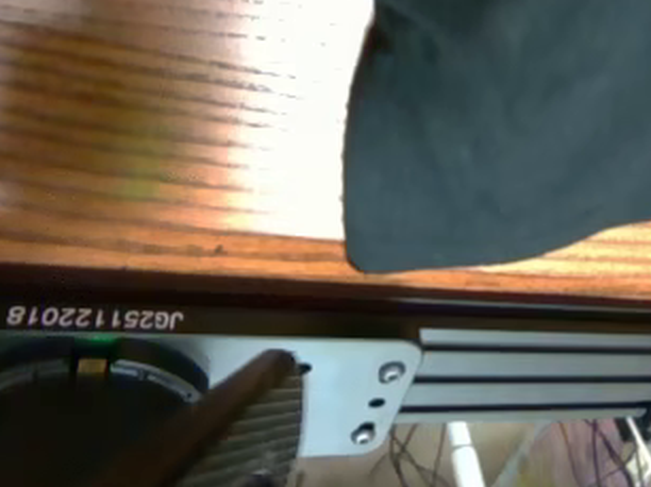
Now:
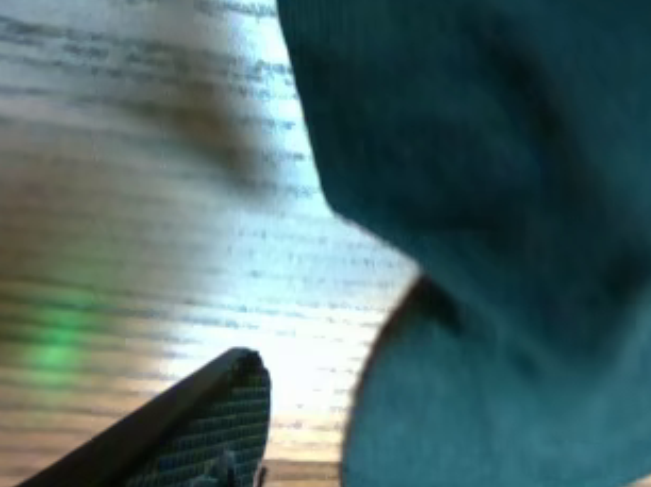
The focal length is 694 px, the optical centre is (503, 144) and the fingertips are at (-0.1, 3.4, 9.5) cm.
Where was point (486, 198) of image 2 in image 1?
out of view
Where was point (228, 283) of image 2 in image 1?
[244, 47]
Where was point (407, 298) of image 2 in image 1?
[363, 50]
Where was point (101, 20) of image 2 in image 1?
out of view
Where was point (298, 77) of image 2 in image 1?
out of view
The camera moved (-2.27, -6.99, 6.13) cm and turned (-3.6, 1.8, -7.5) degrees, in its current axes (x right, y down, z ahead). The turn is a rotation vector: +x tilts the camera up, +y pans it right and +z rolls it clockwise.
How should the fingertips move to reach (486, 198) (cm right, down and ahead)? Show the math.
In image 1: out of view, so can't triangulate
Depth by eye ≈ 10.7 cm
Right of the camera = (x − centre x) × depth ÷ focal length = (486 − 503) × 10.7 ÷ 694 = -0.3 cm
Down from the camera = (y − centre y) × depth ÷ focal length = (198 − 144) × 10.7 ÷ 694 = 0.8 cm
Offset = (right, down, depth) − fingertips = (-0.3, 0.8, 10.7) − (-0.1, 3.4, 9.5) = (-0.2, -2.6, 1.2) cm
Is that point where the fingertips would close? no
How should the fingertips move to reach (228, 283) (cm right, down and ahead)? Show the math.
In image 1: (244, 47)
Lens distortion: small
Corrected for the turn = (244, 47) rotated by (3.6, -1.8, 7.5) degrees = (234, -35)
Disparity in y = -35 − 283 = -318 px
Pixels from centre = -35 − 144 = -179 px
Depth = (focal length × move down − pixels from centre × move ahead) ÷ disparity = (694 × (-6.99) − (-179) × 6.13) ÷ (-318) = (-4851.06 − (-1097.27)) ÷ (-318) = -3753.79 ÷ (-318) = 11.8 cm
Right of the camera = (x − centre x) × depth ÷ focal length = (228 − 503) × 11.8 ÷ 694 = -4.7 cm
Down from the camera = (y − centre y) × depth ÷ focal length = (283 − 144) × 11.8 ÷ 694 = 2.4 cm
Offset = (right, down, depth) − fingertips = (-4.7, 2.4, 11.8) − (-0.1, 3.4, 9.5) = (-4.6, -1.0, 2.3) cm
Is that point where the fingertips would close? no
